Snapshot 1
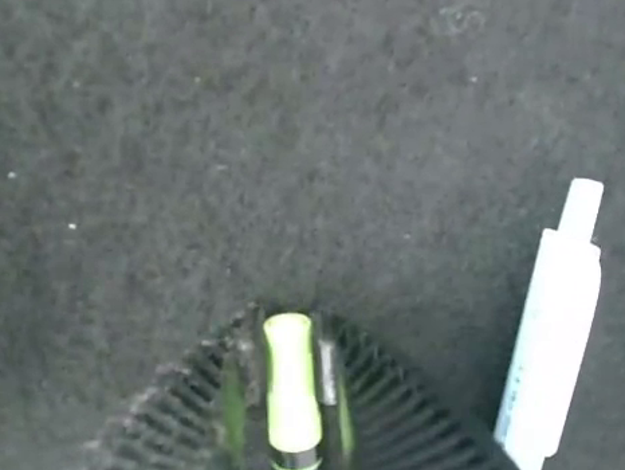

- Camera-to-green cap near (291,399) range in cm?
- about 12.3 centimetres
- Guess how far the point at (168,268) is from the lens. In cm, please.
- about 12.0 centimetres
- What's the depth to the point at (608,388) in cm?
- about 12.4 centimetres
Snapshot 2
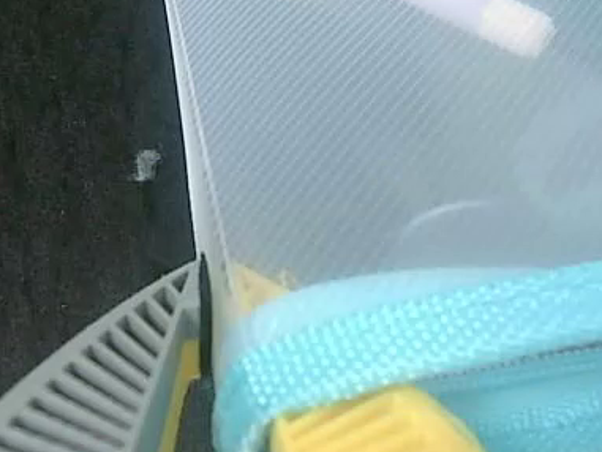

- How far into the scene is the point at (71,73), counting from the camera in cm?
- about 28.3 centimetres
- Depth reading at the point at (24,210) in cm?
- about 27.2 centimetres
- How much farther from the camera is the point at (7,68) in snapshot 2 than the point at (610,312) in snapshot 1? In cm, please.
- 16.4 centimetres
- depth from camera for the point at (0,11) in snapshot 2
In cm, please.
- about 28.7 centimetres
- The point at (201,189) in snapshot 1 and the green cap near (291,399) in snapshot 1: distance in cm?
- about 4.6 centimetres
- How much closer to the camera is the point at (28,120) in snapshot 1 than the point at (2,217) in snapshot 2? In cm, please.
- 15.8 centimetres
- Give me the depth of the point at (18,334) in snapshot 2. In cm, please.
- about 26.6 centimetres
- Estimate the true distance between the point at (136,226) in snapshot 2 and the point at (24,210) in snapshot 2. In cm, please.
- about 4.5 centimetres
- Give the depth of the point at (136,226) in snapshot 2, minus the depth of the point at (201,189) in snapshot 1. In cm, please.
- 14.9 centimetres
